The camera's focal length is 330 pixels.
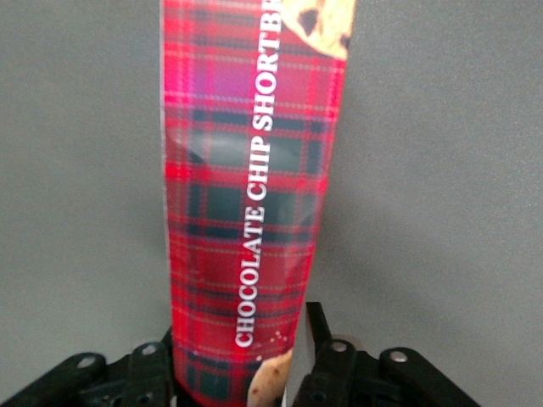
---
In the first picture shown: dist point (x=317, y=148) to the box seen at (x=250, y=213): 21 millimeters
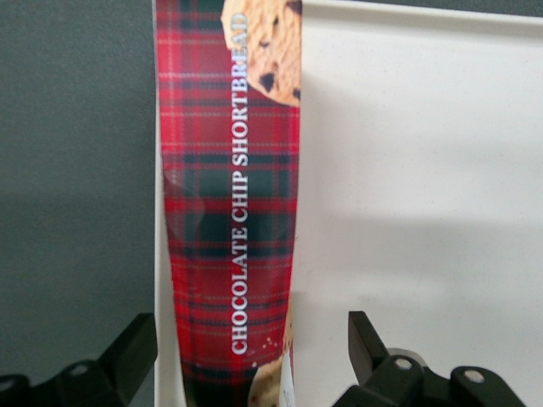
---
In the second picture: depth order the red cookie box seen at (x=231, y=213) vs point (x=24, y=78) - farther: Point (x=24, y=78)
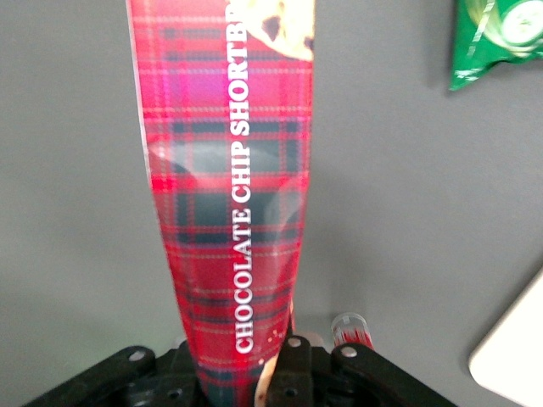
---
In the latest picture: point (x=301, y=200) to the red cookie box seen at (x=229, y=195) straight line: 19 millimeters
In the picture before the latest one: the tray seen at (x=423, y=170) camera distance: 180 millimeters
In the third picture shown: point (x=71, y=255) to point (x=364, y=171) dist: 414 millimeters
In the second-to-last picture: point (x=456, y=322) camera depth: 198 millimeters
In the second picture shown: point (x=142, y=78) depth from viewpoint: 172 millimeters
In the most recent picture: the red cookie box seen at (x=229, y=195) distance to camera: 80 millimeters
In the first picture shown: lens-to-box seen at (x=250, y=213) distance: 77 millimeters
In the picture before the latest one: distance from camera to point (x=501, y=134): 177 millimeters
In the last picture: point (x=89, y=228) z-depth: 445 millimeters
